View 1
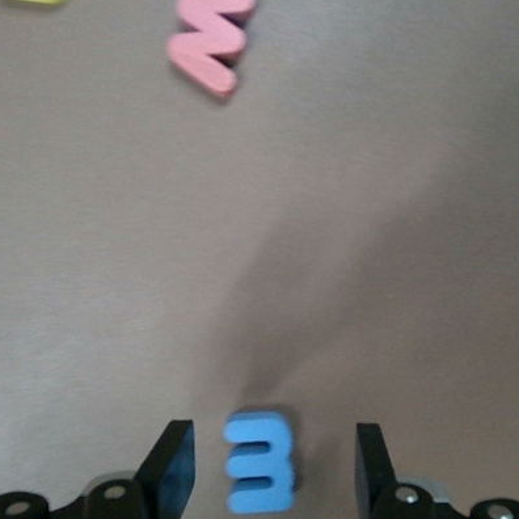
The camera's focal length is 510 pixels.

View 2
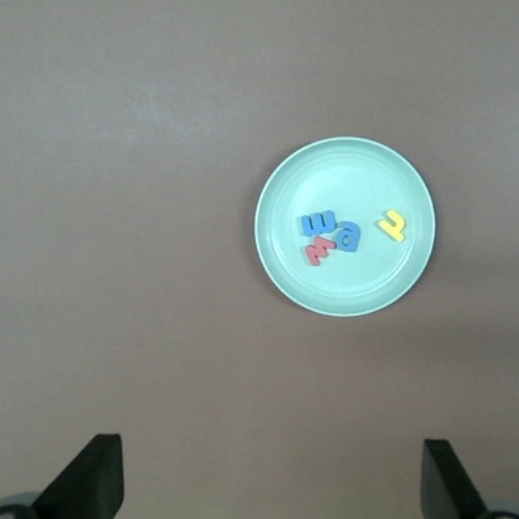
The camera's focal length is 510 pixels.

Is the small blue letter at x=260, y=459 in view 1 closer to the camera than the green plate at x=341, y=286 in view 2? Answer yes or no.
Yes
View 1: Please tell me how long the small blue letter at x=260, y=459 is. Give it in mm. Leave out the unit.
38
